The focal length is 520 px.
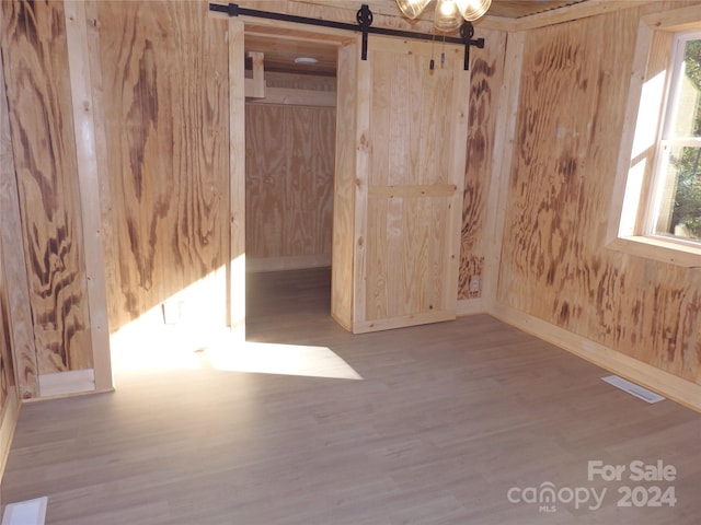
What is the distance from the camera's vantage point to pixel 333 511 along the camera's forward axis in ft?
6.57

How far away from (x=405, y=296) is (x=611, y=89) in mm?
1976

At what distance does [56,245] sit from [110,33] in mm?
1248

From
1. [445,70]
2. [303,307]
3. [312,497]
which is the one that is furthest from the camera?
[303,307]

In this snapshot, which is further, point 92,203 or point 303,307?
point 303,307

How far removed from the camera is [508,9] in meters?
3.64

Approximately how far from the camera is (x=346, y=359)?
342 cm

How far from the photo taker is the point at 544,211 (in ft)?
12.5

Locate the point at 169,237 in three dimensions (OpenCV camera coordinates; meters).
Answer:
(-1.15, -0.16, 3.28)

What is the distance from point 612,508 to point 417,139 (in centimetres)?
261

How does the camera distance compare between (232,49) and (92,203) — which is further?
(232,49)

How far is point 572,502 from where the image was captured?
2.10 metres

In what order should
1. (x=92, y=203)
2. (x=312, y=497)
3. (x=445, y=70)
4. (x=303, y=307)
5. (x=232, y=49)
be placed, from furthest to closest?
(x=303, y=307) → (x=445, y=70) → (x=232, y=49) → (x=92, y=203) → (x=312, y=497)

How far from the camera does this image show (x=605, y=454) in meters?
2.43

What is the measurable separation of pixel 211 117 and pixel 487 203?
226 centimetres

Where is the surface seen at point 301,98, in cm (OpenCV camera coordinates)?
(-51, -173, 543)

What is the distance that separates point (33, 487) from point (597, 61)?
12.6ft

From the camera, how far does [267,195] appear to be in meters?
5.60

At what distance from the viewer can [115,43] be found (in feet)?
9.62

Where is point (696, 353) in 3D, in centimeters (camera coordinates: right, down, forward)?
(192, 51, 286)

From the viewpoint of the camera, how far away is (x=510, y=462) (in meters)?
2.34

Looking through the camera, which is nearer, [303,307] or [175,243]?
[175,243]

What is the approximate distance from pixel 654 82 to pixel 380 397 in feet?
8.05
